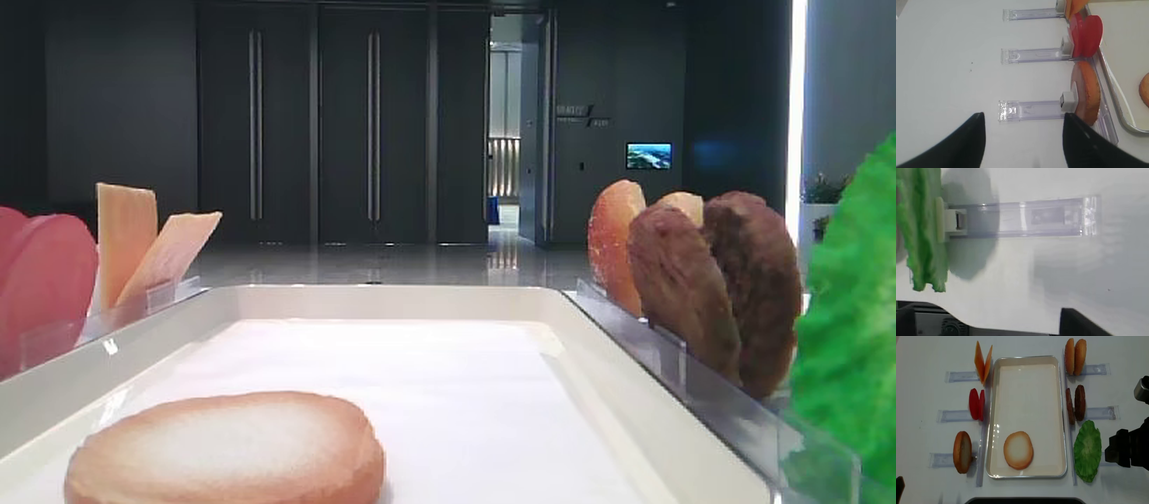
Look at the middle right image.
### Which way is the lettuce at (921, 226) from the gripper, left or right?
Left.

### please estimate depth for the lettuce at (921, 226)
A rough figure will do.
189 mm.

